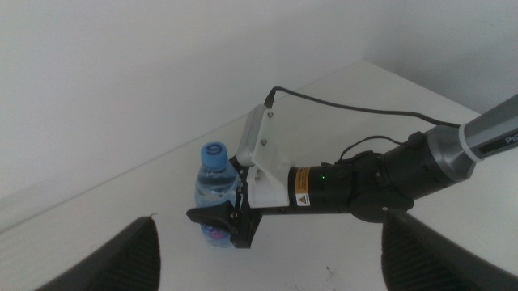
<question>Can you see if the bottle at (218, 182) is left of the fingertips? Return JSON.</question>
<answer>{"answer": true}</answer>
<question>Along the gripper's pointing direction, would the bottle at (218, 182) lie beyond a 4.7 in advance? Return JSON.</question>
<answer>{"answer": true}</answer>
